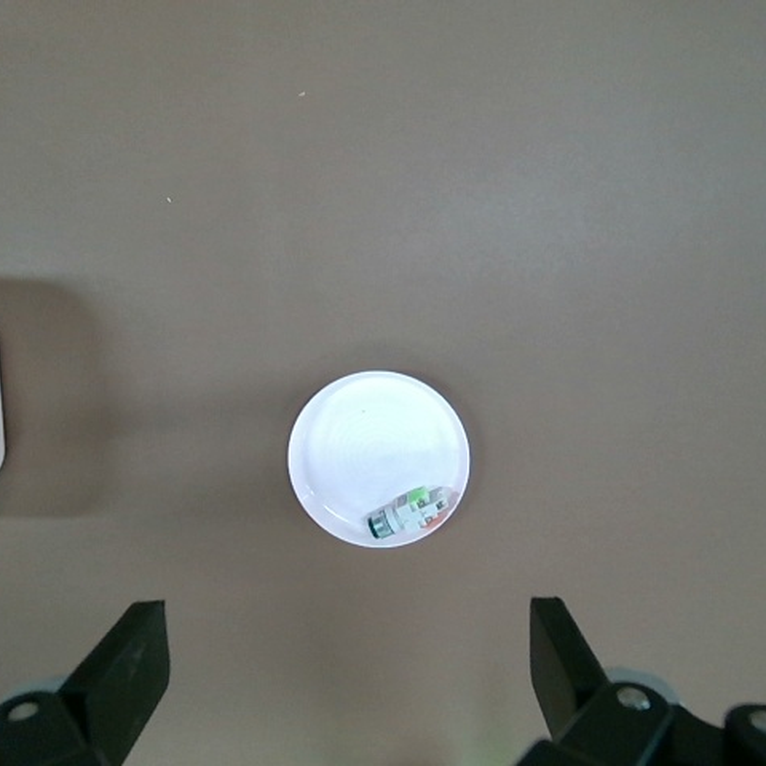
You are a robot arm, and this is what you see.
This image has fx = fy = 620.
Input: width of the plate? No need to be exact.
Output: 18 centimeters
